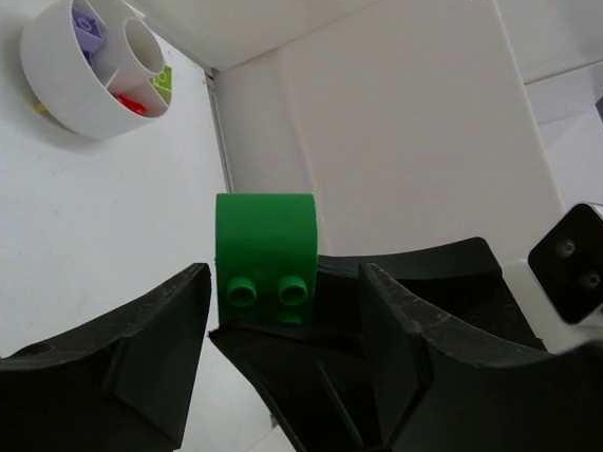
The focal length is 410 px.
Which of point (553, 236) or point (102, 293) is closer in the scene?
point (553, 236)

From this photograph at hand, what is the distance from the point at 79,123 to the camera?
44.1cm

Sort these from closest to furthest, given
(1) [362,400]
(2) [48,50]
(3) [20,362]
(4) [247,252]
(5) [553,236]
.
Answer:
(3) [20,362], (4) [247,252], (1) [362,400], (5) [553,236], (2) [48,50]

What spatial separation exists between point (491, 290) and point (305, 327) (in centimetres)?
9.5

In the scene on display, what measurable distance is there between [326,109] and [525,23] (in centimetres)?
58.0

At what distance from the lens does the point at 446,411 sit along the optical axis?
6.4 centimetres

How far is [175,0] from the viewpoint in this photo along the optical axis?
691 millimetres

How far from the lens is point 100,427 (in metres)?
0.070

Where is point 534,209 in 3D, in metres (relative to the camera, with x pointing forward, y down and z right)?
(0.674, -0.027, 0.382)

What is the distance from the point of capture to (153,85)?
0.483m

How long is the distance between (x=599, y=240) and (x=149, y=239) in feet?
1.643

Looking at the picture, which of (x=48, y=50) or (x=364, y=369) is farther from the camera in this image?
(x=48, y=50)

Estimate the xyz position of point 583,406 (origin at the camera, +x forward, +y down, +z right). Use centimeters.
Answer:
(3.8, 1.7, 2.6)

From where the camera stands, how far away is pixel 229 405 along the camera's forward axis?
614 mm

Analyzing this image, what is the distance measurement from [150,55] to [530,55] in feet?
3.556

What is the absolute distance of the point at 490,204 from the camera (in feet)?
2.290

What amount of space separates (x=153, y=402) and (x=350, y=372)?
2.85 inches

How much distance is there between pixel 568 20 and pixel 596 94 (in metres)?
0.638

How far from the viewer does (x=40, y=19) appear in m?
0.410

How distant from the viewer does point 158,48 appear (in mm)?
474

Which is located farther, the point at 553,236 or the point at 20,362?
the point at 553,236

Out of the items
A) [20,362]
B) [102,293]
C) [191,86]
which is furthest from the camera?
[191,86]

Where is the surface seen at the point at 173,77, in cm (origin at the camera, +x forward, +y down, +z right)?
(71.3, -25.8, -22.2)
